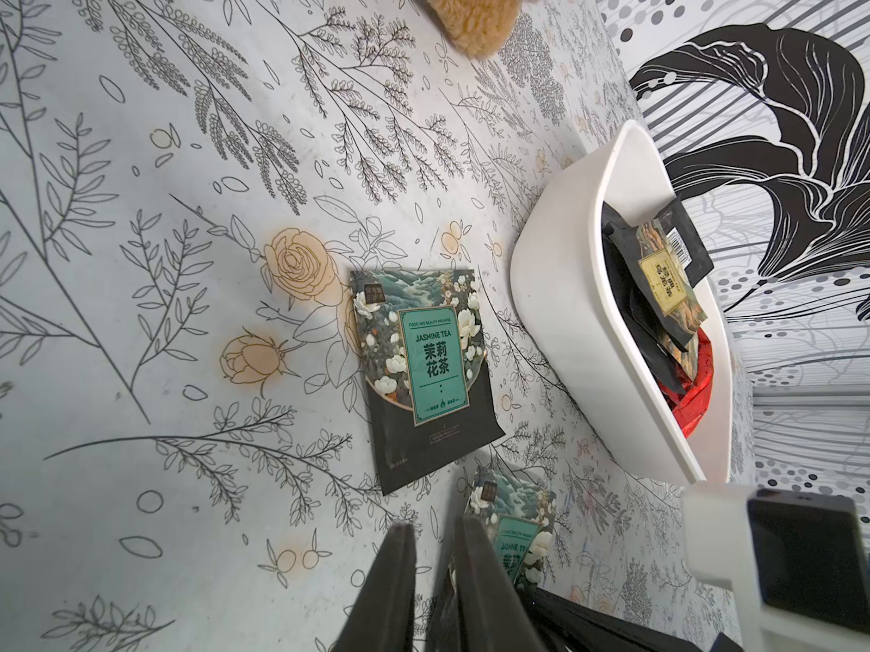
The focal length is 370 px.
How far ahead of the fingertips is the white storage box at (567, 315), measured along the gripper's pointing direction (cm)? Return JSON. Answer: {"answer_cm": 12.3}
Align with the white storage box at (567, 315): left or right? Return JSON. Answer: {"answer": "right"}
